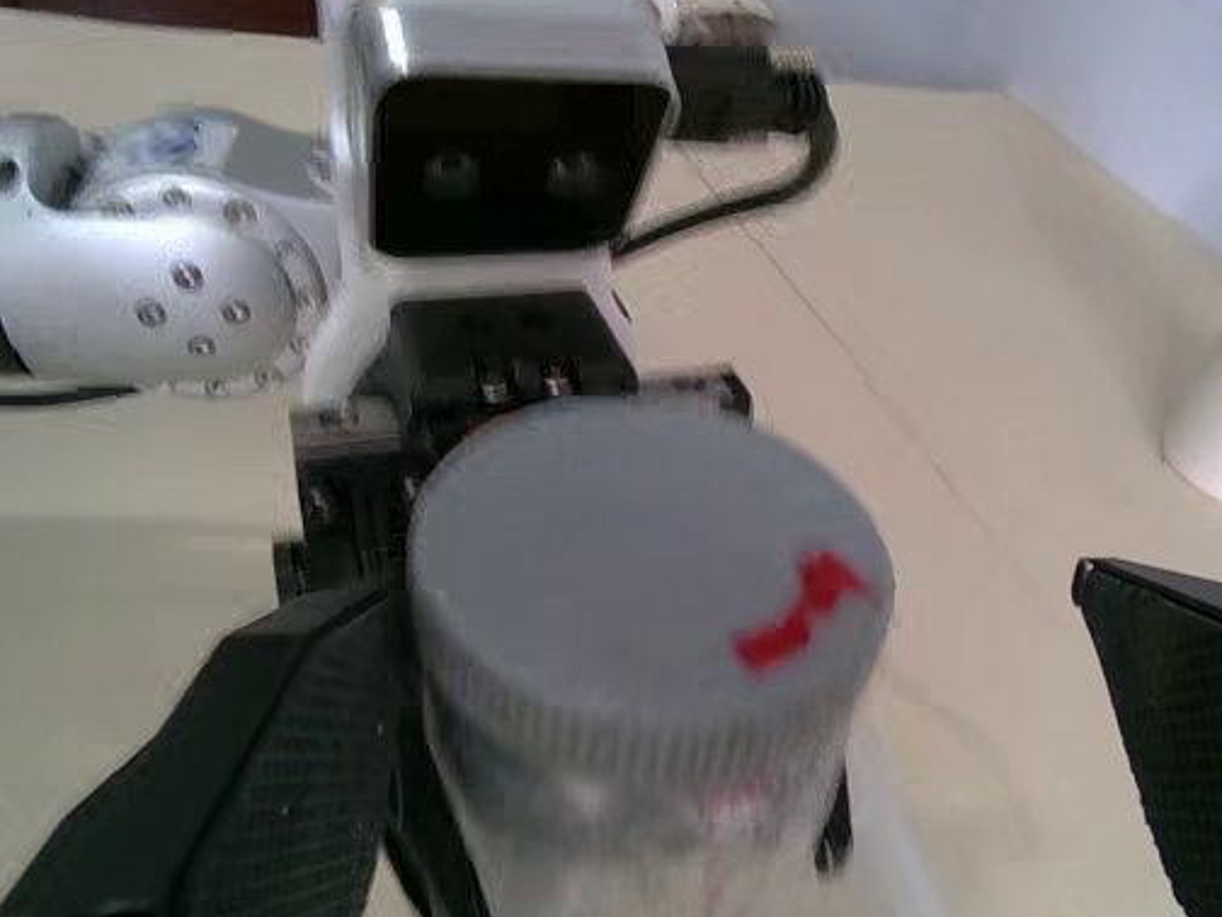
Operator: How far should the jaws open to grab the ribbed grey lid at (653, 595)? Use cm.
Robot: Something like 4.3 cm.
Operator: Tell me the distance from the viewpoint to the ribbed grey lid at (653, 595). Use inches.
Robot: Its depth is about 3.4 in.
